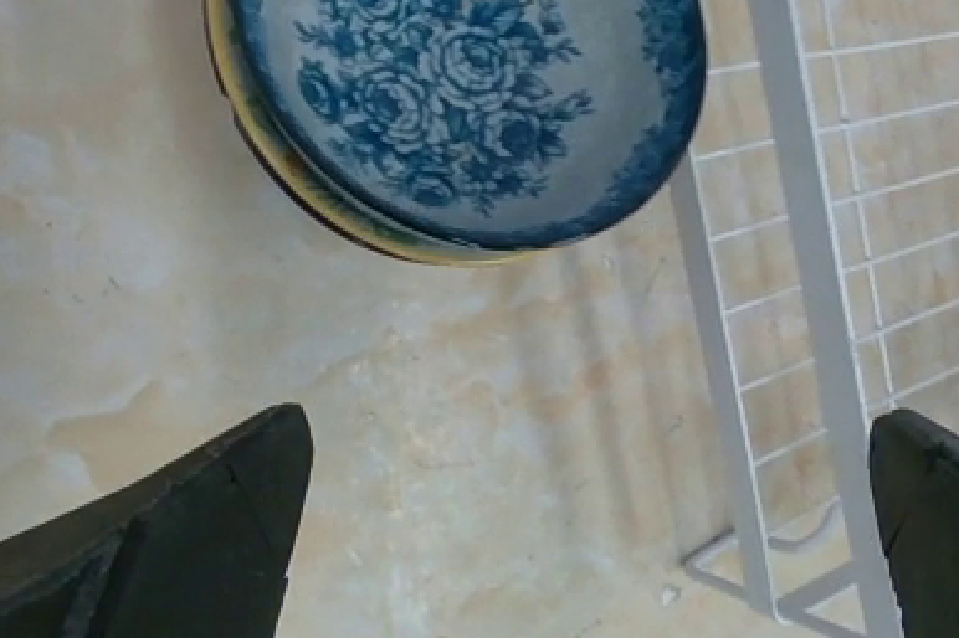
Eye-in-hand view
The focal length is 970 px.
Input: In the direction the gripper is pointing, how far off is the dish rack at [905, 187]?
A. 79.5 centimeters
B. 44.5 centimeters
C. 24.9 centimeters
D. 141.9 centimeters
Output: C.
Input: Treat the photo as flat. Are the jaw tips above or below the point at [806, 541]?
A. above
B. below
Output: A.
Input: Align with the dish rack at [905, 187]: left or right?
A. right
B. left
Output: A.
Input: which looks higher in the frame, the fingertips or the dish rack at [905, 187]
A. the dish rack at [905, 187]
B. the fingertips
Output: A.
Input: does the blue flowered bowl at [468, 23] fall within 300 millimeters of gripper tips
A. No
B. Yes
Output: B.
